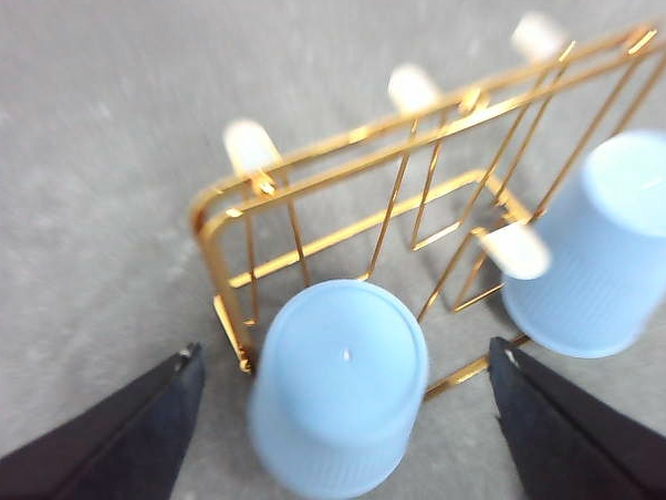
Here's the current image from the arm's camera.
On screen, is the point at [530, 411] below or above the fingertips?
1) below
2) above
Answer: 1
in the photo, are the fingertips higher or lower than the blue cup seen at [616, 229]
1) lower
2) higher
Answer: 1
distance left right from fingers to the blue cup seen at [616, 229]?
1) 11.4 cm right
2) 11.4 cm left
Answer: 1
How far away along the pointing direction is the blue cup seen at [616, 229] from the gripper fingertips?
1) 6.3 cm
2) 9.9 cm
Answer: 2
